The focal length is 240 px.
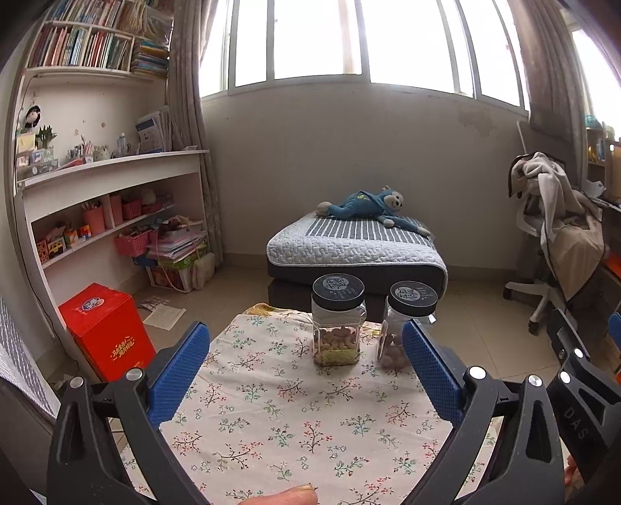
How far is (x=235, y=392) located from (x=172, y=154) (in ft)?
3.156

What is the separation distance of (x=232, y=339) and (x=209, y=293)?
76.7 centimetres

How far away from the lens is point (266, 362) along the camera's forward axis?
45.4 centimetres

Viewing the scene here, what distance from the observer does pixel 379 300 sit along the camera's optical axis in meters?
0.711

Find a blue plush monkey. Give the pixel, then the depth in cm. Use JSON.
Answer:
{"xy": [365, 204], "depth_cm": 94.2}

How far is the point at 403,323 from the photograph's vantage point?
0.376 meters

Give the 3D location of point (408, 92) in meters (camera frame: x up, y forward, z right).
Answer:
(0.836, 0.923, 0.522)

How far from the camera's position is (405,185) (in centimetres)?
111.9

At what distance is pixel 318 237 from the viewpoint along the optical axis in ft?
2.526

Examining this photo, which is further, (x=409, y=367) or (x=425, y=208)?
(x=425, y=208)

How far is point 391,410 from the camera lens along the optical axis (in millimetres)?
335

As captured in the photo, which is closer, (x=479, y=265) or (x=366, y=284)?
(x=366, y=284)

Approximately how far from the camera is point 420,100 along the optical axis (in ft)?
3.028

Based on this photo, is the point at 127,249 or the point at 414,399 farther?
the point at 127,249

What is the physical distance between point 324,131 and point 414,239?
0.732 m

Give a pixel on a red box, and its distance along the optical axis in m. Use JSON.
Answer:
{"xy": [108, 330], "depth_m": 0.537}

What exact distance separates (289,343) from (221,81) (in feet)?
4.842

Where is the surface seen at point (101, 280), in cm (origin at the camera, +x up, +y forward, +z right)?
(-12.2, 92.4, -109.0)

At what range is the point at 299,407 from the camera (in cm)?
35.7

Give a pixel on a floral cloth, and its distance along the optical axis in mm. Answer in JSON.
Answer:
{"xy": [294, 420], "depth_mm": 331}

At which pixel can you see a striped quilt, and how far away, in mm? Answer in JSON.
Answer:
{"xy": [356, 245], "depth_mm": 710}
